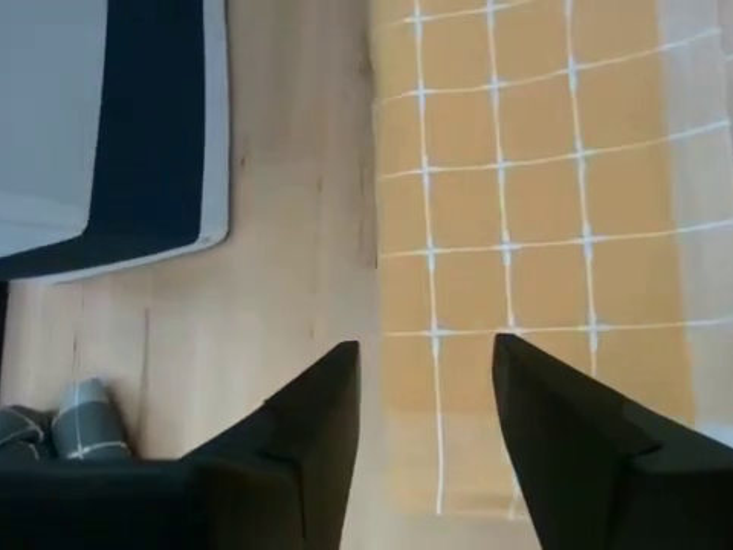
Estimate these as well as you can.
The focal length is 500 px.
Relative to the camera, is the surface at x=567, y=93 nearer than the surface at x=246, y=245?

Yes

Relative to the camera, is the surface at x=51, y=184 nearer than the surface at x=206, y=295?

Yes

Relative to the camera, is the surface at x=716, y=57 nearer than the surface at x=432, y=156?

Yes

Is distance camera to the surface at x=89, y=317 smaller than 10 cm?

No

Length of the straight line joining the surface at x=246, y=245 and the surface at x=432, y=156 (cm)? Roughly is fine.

About 12 cm

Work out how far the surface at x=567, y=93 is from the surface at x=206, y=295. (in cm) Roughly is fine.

About 22 cm

